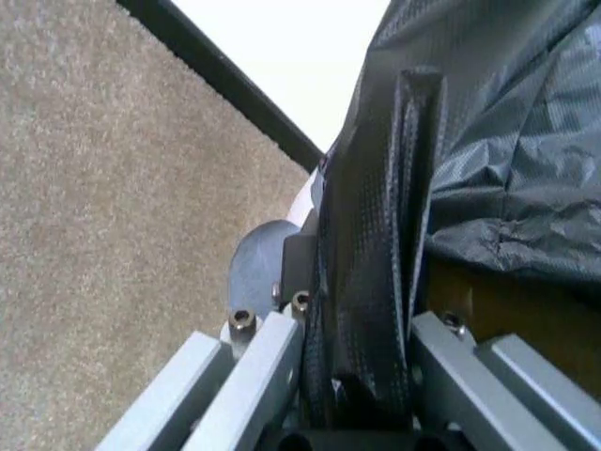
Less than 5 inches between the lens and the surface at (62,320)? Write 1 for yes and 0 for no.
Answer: 0
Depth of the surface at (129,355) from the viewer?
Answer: It's roughly 12.9 inches from the lens.
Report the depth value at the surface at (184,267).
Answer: Approximately 15.4 inches.
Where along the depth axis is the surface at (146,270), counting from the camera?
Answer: 14.0 inches from the camera.
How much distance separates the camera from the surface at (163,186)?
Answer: It's about 15.2 inches away.
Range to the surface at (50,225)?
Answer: Its depth is about 11.5 inches.
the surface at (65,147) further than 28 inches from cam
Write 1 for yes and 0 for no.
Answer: 0
